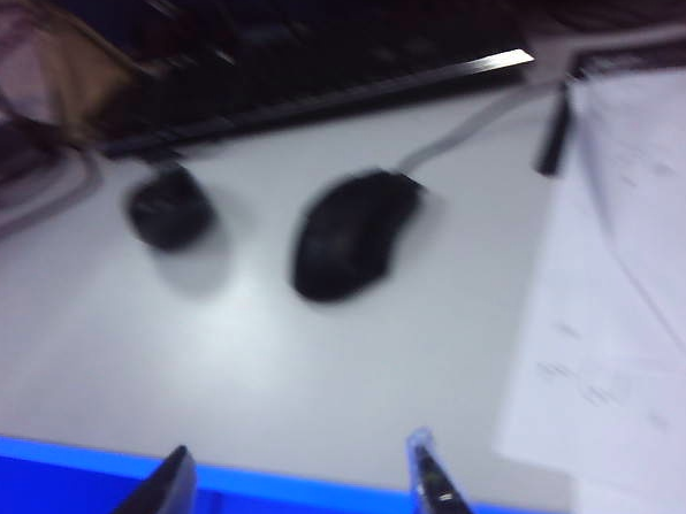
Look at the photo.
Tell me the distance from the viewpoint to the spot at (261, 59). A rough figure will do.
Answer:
The z-distance from the camera to the spot at (261, 59) is 56 centimetres.
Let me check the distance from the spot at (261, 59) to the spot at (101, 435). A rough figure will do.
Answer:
The spot at (101, 435) lies at a distance from the spot at (261, 59) of about 41 centimetres.
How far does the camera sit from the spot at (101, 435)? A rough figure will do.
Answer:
The scene depth at the spot at (101, 435) is 28 centimetres.
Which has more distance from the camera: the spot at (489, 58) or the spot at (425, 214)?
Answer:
Of the spot at (425, 214) and the spot at (489, 58), the more remote from the camera is the spot at (489, 58).
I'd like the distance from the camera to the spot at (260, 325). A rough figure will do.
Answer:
In camera coordinates, the spot at (260, 325) has a depth of 32 centimetres.
